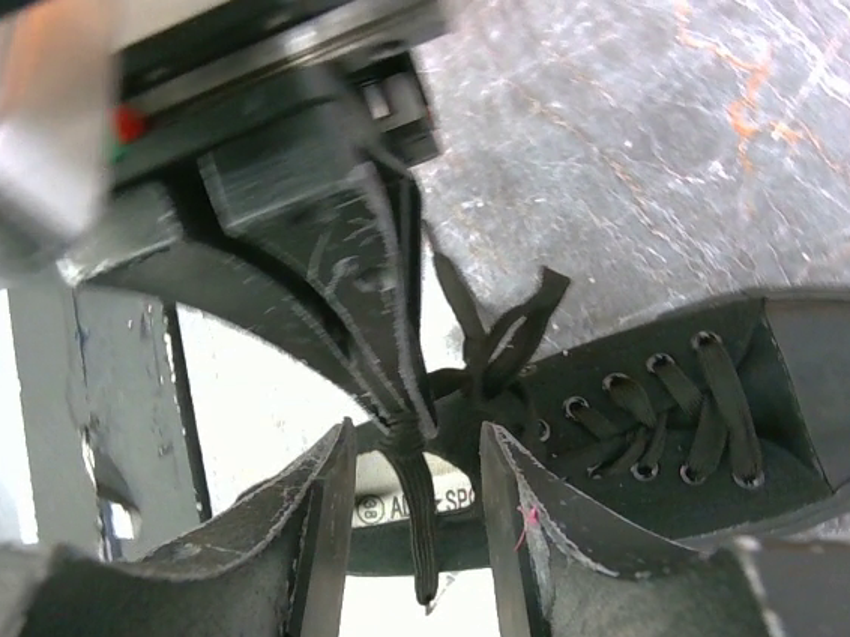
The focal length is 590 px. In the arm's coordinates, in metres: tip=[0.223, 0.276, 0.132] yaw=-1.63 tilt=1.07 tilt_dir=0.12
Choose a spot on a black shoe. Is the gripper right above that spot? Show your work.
Black shoe: pixel (750, 412)
Where the gripper would land: (468, 449)
Gap right in the image ~ 0.091 m
Gap up in the image ~ 0.010 m
Image right, in the arm's axes = (cos(yaw), sin(yaw)) = (cos(-1.63), sin(-1.63)) = (-0.059, -0.998)
Image up, in the arm's axes = (-sin(yaw), cos(yaw)) = (0.998, -0.059)
Move = gap right * image right + gap up * image up = 0.091 * (-0.059, -0.998) + 0.010 * (0.998, -0.059) = (0.005, -0.091) m
Target = tip + move = (0.223, 0.276) + (0.005, -0.091) = (0.228, 0.185) m
Length of the move = sqrt(0.005**2 + (-0.091)**2) = 0.091 m
Lined up (within 0.02 m)? 0.091 >= 0.02, so no
